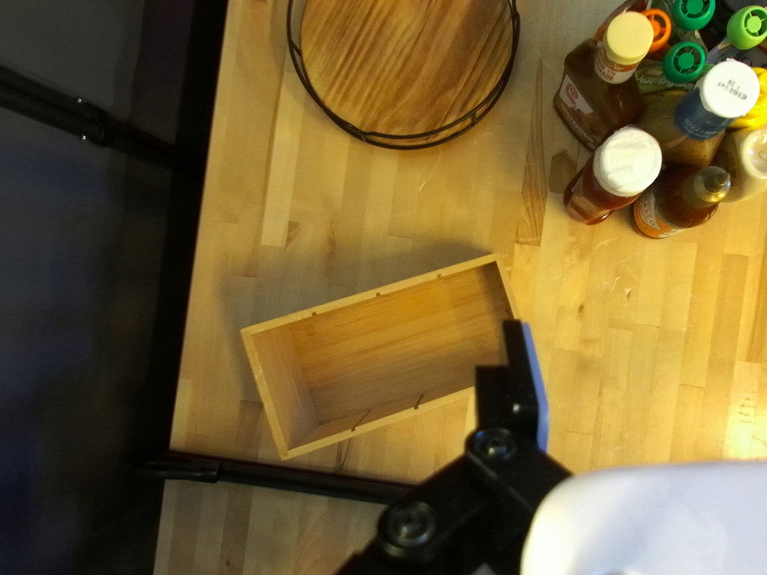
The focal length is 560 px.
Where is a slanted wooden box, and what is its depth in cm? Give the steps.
Location: (361, 360)
Edges: (260, 395), (514, 316)
Size in the image = sqrt((514 - 260)^2 + (395 - 316)^2) = 266 px
Real size ≈ 27.0 cm
Distance from the camera = focal length * real size / size in the image = 560 * 27.0 / 266 = 56.8 cm
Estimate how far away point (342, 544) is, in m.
0.62
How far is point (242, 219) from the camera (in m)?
0.63
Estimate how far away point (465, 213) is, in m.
0.62
